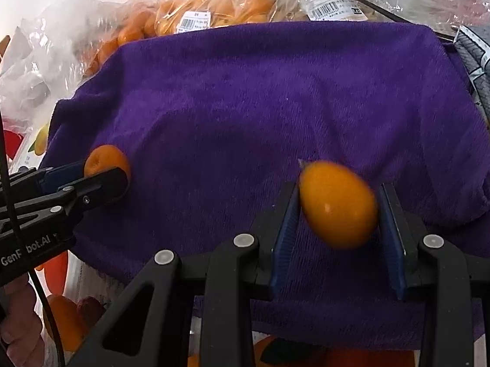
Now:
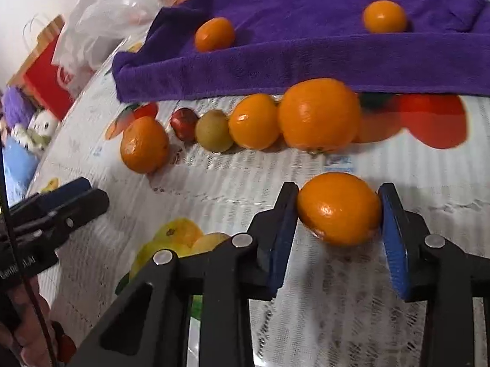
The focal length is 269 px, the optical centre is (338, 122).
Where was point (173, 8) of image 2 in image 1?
[71, 100]
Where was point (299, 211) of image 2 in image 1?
on the gripper
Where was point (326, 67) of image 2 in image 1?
hidden
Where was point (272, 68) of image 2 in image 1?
hidden
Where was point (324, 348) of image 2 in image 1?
out of view
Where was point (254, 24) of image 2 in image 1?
[156, 144]
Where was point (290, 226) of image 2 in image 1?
on the gripper
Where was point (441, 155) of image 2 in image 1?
out of view
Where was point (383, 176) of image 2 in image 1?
out of view
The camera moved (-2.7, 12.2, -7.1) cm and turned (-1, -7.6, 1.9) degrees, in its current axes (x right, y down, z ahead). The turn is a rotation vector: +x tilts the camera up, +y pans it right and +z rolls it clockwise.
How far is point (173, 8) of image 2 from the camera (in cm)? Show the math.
In image 1: (71, 100)
Lens distortion: too large to triangulate
Depth by eye ≈ 25.5 cm
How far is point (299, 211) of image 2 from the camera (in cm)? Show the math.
In image 1: it moves with the camera, so can't triangulate
Depth by eye ≈ 10.8 cm
